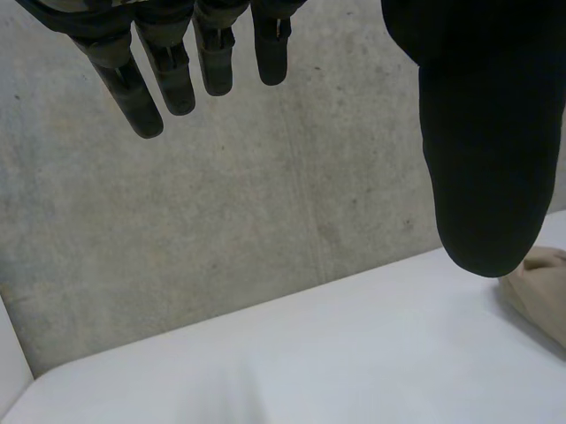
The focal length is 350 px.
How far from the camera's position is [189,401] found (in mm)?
441

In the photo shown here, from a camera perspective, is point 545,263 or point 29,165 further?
point 29,165

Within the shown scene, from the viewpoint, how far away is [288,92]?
2.174 feet

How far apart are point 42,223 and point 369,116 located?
2.104 feet

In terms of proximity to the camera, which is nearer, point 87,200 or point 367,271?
point 87,200

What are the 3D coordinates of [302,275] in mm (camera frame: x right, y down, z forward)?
(39, 124, 717)

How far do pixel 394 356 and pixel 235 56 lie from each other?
22.00 inches

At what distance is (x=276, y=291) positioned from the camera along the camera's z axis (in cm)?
70.8

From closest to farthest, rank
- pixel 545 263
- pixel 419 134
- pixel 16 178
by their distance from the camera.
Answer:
1. pixel 545 263
2. pixel 16 178
3. pixel 419 134

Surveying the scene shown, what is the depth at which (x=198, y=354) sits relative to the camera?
55.7cm

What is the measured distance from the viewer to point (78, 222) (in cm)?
61.2

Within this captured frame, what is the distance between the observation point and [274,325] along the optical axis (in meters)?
0.60

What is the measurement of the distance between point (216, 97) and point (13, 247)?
1.443 feet

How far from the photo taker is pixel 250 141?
65.9cm

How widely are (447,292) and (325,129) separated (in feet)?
1.23

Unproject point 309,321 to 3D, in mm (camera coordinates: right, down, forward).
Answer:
(44, 181, 589)

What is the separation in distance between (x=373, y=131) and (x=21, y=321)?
2.463 feet

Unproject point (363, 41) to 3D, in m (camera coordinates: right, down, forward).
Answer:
(0.156, -0.344, 0.681)

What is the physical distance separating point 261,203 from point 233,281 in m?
0.16

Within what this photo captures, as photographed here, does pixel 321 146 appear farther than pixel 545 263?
Yes

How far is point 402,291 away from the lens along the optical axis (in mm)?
623

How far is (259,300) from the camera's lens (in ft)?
2.31

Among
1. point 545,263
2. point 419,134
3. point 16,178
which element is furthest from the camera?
point 419,134
